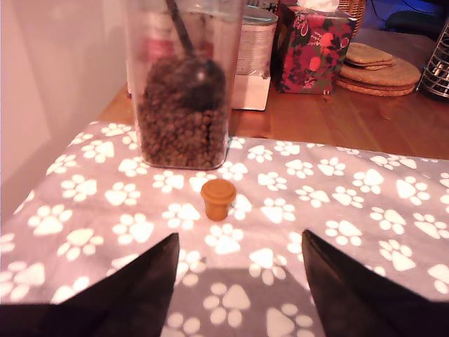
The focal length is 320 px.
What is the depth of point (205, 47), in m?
0.265
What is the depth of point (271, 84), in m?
0.552
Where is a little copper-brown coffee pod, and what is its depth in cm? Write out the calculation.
Pixel: (219, 192)
Endpoints: (207, 216), (224, 180)
Apparent size = √((224 − 207)² + (216 − 180)²) = 40 px
Actual size ≈ 3.6 cm
Distance from the camera = focal length × actual size / apparent size = 320 × 3.6 / 40 = 28.8 cm
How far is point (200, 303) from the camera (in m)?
0.222
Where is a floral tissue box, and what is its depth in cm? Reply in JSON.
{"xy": [312, 38], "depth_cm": 47.5}
